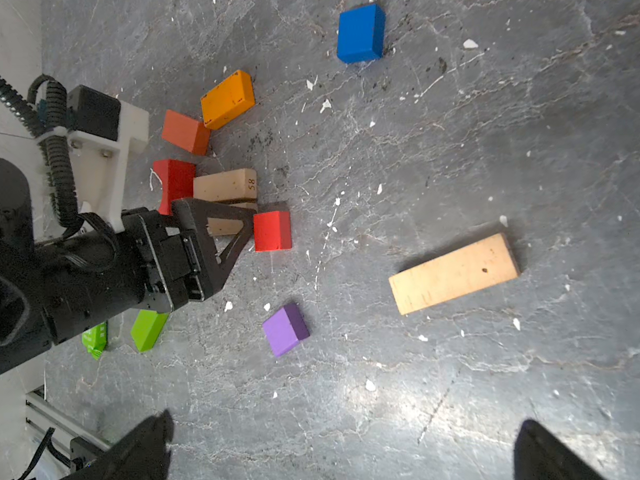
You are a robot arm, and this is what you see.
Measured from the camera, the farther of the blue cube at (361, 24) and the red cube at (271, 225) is the red cube.
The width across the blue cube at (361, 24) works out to 33 mm.
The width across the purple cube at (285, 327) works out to 34 mm.
